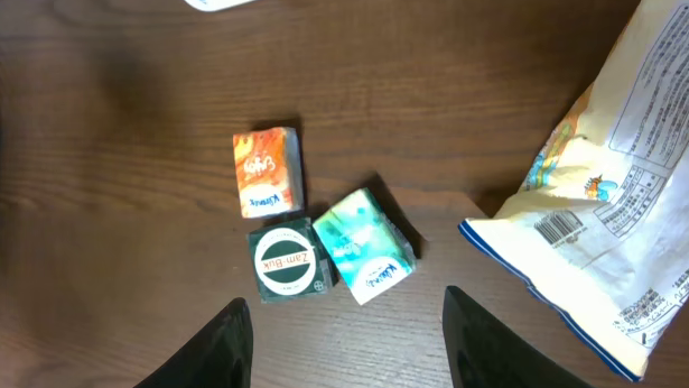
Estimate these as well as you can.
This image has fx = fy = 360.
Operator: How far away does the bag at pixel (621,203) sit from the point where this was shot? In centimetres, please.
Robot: About 21.7 cm.
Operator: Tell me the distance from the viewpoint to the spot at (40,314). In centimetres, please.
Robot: About 43.6 cm.
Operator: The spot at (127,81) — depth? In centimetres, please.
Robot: About 39.7 cm.
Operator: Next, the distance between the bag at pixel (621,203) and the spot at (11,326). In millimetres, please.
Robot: About 654 mm.
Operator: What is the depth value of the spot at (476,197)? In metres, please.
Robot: About 0.279 m.
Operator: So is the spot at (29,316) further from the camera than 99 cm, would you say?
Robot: No.
